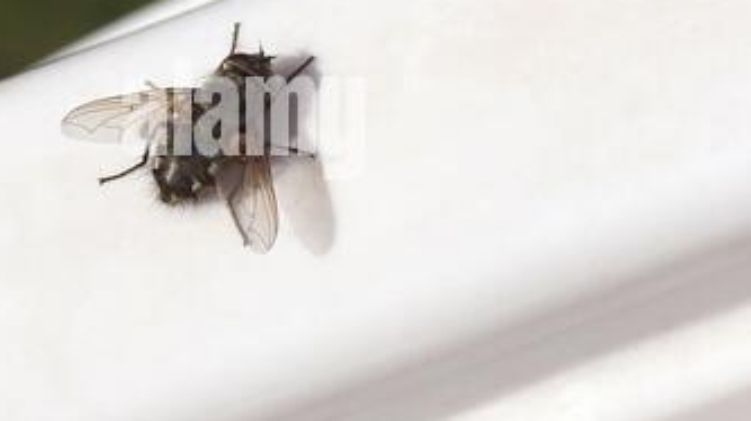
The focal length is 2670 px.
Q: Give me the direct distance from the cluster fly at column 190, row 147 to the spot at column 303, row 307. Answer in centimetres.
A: 2.0 cm.
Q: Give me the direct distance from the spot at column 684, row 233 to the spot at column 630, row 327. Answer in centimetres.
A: 0.5 cm.
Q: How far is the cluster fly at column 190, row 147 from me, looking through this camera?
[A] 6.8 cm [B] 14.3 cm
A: [B] 14.3 cm
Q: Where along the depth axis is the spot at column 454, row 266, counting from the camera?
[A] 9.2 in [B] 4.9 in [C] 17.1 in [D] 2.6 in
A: [B] 4.9 in
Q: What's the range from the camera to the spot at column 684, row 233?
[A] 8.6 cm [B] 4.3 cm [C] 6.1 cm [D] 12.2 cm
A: [D] 12.2 cm
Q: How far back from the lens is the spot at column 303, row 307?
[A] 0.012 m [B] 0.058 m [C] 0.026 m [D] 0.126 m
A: [D] 0.126 m
